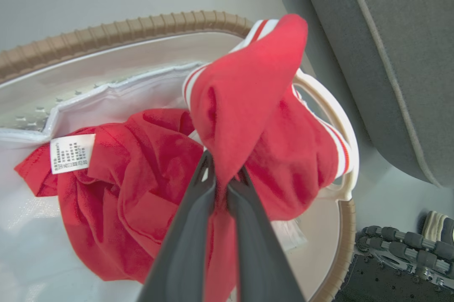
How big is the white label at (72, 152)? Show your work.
True span ~ 2.8 cm
Opposite edges: (71, 136), (75, 170)
Apparent span = sqrt((75 - 71)**2 + (170 - 136)**2) = 34 px
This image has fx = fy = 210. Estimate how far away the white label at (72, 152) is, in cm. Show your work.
Distance from the camera = focal length * true span / apparent span = 210 * 2.8 / 34 = 17.3 cm
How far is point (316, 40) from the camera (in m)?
0.395
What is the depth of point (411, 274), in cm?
28.2
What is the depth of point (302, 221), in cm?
20.5
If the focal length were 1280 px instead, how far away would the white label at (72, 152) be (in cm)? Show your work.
Distance from the camera = focal length * true span / apparent span = 1280 * 2.8 / 34 = 105.4 cm
